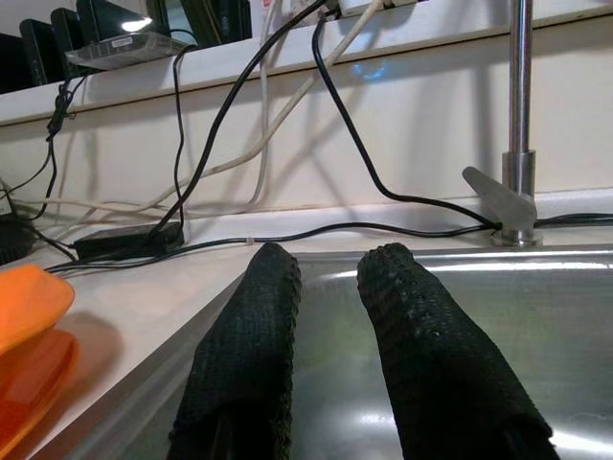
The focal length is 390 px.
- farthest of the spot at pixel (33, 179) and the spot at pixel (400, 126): spot at pixel (33, 179)
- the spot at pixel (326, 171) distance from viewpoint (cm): 47.1
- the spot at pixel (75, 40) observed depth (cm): 56.8
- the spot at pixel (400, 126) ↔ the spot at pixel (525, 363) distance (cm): 27.1
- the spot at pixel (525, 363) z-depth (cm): 33.7
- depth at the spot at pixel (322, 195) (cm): 48.2
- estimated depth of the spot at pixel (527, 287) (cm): 32.8
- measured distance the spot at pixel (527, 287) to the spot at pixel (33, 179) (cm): 69.3
